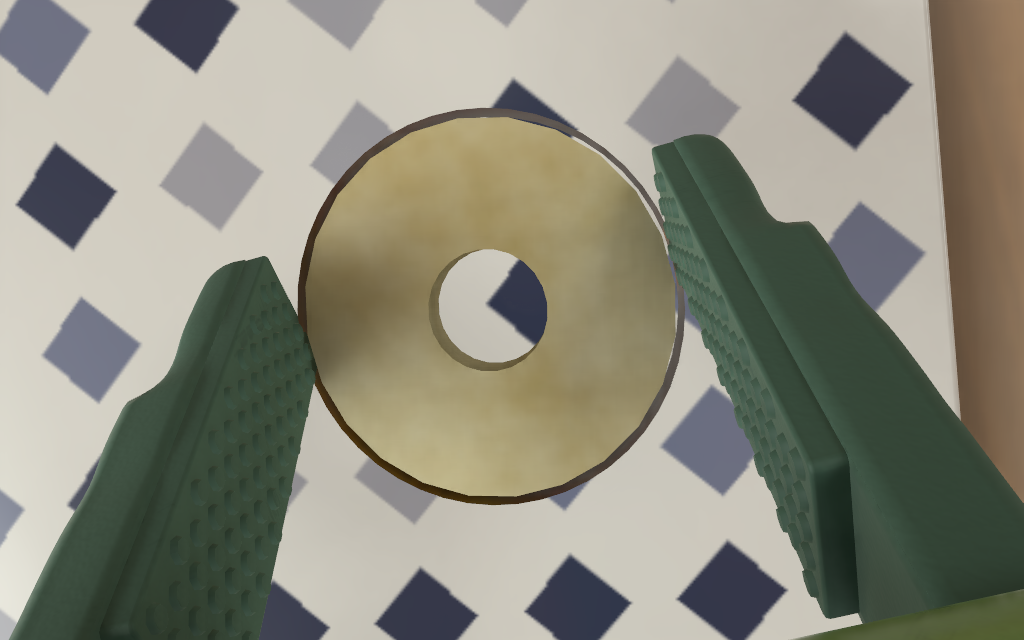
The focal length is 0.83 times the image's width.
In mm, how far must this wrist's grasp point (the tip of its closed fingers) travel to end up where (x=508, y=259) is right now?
55

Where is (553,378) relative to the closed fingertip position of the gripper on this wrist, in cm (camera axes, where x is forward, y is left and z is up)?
(-0.7, -1.3, -2.4)

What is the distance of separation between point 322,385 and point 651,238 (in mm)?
60

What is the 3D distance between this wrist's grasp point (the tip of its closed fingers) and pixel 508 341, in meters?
0.060

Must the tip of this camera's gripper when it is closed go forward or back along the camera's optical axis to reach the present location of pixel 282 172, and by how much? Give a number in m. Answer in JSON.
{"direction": "forward", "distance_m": 0.058}

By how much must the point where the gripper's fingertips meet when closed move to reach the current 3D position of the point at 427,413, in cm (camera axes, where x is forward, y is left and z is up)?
(-0.4, 0.7, -2.9)

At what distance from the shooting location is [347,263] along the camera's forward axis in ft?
0.459

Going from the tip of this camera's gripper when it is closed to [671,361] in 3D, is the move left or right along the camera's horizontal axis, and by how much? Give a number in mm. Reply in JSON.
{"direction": "right", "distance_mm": 34}

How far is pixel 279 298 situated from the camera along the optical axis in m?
0.136

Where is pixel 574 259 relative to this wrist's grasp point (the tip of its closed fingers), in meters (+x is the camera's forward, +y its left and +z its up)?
(-0.009, -0.017, -0.004)

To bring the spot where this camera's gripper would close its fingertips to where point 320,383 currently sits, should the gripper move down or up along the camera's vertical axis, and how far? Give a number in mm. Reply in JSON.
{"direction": "down", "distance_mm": 25}

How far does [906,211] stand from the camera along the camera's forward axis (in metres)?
0.192

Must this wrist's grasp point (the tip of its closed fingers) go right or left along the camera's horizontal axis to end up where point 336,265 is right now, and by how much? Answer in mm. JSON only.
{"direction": "left", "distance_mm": 22}

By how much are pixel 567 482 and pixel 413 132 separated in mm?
63

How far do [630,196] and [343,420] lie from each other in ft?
0.199

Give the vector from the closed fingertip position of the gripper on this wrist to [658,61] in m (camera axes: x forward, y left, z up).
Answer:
(0.048, -0.040, 0.044)

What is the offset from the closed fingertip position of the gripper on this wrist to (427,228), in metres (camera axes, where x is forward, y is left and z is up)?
(-0.007, 0.007, 0.001)

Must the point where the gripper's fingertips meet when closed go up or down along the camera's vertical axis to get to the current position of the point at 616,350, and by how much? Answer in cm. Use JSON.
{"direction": "down", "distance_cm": 1.9}

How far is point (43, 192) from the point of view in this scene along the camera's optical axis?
0.208m

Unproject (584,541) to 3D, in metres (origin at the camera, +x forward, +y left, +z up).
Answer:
(0.206, -0.017, -0.053)
